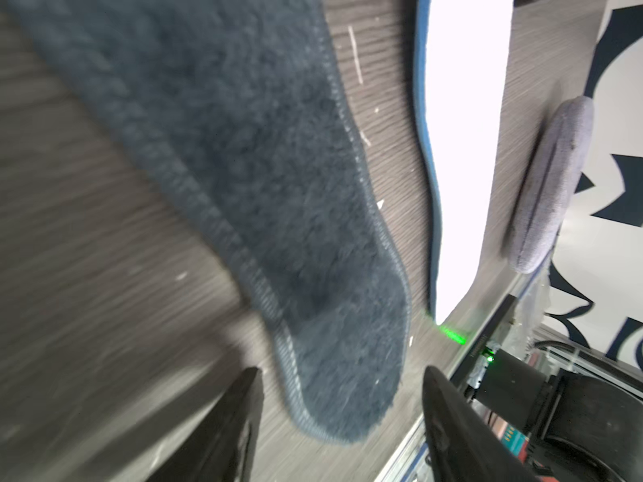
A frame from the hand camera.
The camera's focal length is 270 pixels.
For alignment with the dark grey fuzzy insole located at (209, 82), would you move the gripper left or right? left
To line the tool tip up with the dark grey fuzzy insole located at (209, 82), do you move up or down in the image? up
